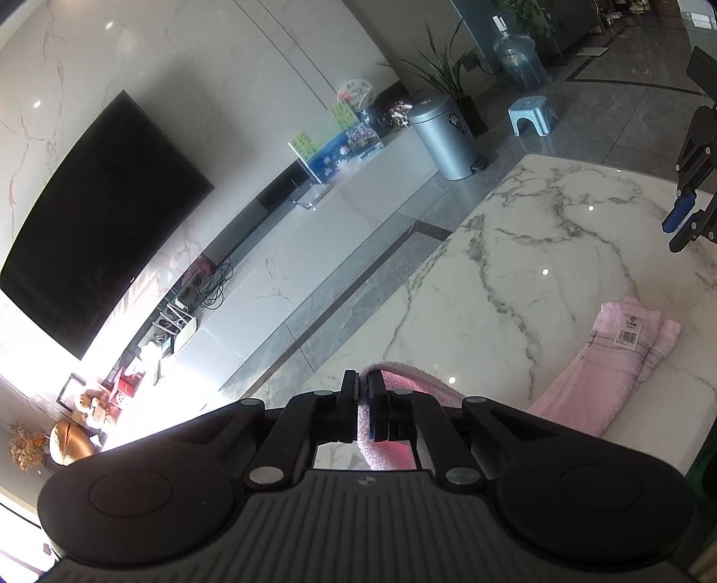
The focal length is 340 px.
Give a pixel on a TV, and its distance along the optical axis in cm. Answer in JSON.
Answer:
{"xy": [98, 215], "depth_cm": 112.6}

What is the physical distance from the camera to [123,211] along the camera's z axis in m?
1.185

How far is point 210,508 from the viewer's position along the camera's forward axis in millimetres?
46

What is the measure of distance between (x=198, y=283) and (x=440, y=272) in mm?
1393

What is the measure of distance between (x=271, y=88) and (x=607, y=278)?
1.625 m

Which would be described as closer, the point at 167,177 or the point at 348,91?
the point at 167,177

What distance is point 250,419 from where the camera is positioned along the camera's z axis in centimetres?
8.3

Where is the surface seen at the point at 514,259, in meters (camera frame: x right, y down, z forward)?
(0.257, -0.067, 0.531)

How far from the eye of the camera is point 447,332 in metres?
0.525

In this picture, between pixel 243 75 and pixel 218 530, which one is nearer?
pixel 218 530

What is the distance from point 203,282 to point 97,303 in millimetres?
596

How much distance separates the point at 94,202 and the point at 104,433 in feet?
4.633

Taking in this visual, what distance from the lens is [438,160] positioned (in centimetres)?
151.4

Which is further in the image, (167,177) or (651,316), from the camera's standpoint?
(167,177)

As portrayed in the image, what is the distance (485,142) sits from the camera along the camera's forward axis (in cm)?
164.5

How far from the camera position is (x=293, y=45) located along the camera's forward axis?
1.314m

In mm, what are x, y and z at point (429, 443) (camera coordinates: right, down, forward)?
(15, 34, 72)

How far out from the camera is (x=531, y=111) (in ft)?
4.319
